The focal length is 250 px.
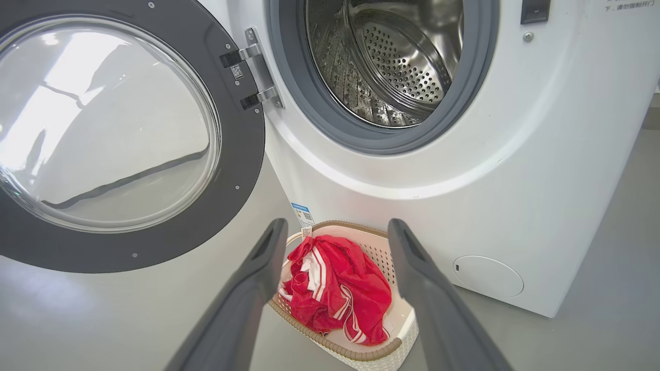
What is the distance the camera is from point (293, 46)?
39.4 centimetres

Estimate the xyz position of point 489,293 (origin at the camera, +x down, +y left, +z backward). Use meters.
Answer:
(0.186, -0.270, -0.417)

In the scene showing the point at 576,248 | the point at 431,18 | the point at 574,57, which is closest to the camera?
the point at 574,57

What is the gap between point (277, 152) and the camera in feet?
1.80

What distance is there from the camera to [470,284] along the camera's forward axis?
43.1cm

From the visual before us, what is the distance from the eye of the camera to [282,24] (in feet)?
1.22

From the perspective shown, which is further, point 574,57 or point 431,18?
point 431,18

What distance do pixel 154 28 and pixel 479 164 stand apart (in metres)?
0.46

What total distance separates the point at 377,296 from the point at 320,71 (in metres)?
0.41

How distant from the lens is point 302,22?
1.292ft

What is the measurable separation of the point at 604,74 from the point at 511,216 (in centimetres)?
17.8

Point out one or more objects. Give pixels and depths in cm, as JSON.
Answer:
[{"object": "clothes", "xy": [335, 288], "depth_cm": 42.9}, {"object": "door hinge", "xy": [261, 70], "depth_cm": 42.8}]

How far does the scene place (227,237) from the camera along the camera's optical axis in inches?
32.74

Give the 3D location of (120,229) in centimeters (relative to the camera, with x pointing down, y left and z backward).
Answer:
(7.2, 32.9, -38.6)

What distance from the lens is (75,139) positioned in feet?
1.13

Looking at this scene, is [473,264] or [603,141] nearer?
[603,141]

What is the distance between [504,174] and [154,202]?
50.9cm

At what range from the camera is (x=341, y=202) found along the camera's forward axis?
52.0cm
